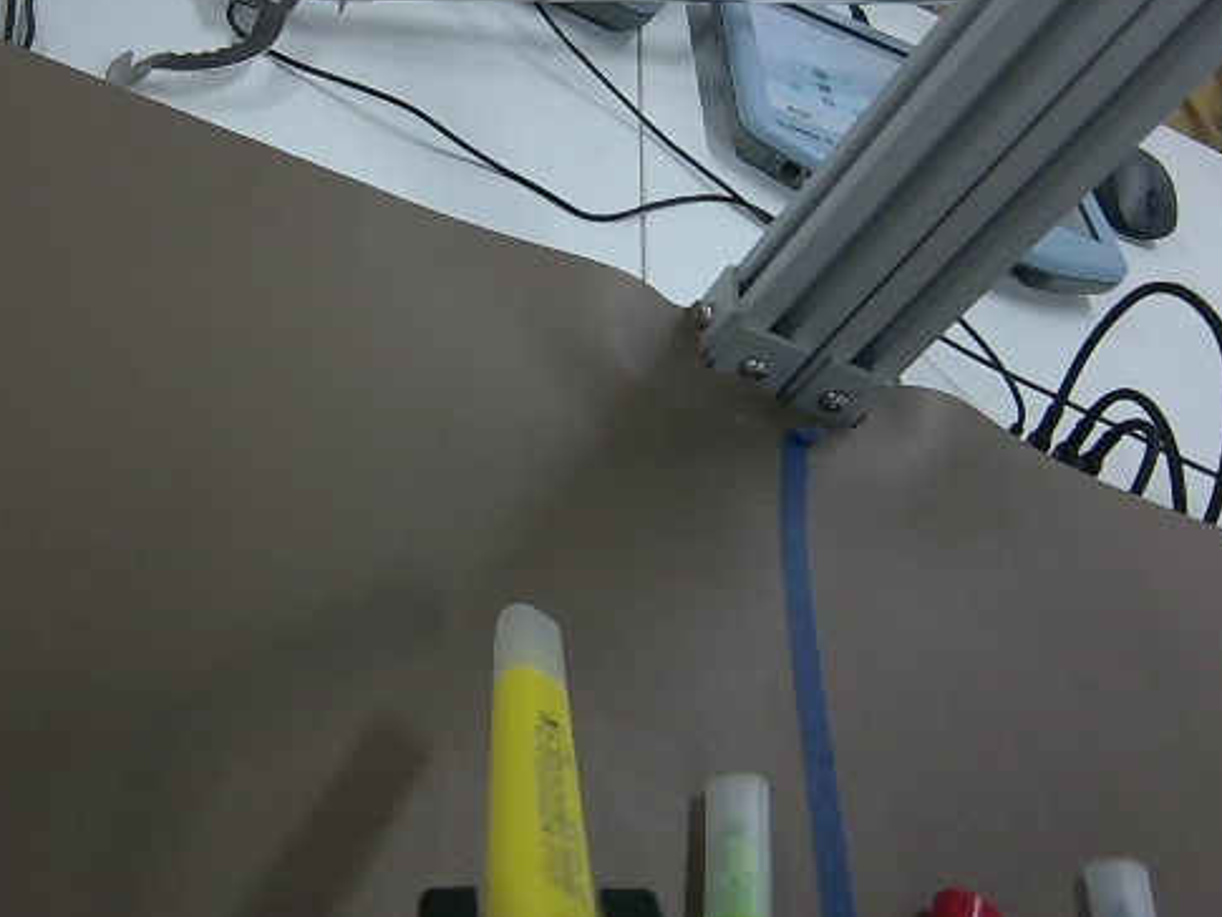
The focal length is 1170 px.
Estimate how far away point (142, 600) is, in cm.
27.2
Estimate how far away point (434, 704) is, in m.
0.284
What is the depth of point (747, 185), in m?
0.731
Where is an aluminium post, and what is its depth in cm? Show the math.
Position in the image: (958, 180)
Edges: (948, 15), (1120, 159)
Size in pixels = sqrt((1120 - 948)^2 + (159 - 15)^2) = 224 px
Real size: about 6.6 cm
Depth = focal length * real size / size in pixels = 1170 * 6.6 / 224 = 34.5 cm
